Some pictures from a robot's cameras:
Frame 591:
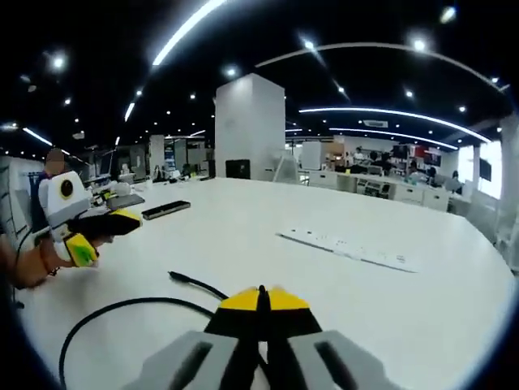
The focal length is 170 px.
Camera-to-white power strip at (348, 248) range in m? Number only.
0.29
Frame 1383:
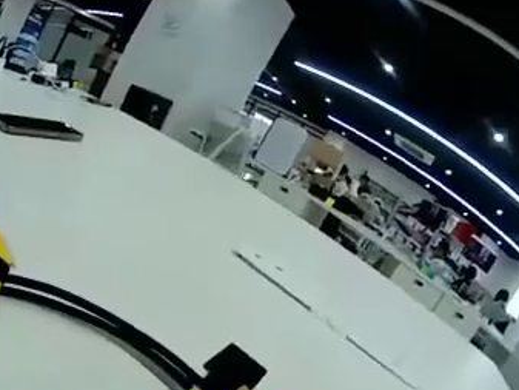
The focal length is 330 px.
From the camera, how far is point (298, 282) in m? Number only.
0.42
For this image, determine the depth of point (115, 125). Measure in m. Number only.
0.85
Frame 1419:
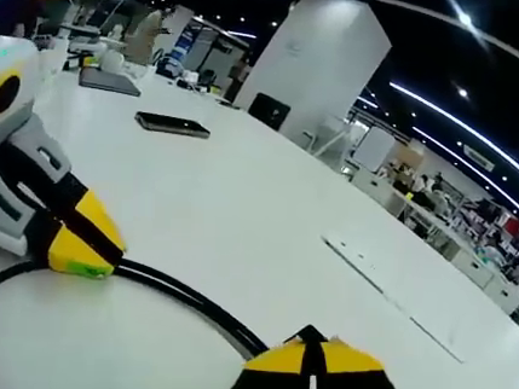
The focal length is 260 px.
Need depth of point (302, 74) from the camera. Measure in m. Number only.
2.66
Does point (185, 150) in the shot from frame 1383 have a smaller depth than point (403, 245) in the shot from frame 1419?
no
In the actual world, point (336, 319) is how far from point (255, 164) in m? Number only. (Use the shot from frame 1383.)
2.24
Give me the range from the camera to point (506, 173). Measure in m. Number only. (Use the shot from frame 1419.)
3.55
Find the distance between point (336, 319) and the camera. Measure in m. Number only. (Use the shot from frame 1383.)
0.38
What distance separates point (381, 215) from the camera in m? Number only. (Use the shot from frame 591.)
0.46
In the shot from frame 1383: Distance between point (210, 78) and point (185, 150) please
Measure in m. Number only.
2.08
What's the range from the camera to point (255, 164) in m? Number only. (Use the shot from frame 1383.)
2.58
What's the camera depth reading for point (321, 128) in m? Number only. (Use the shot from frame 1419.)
2.66
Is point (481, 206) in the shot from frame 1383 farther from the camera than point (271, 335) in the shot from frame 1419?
yes
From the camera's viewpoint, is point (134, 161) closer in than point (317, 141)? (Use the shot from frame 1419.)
yes
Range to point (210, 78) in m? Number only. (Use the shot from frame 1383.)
2.91
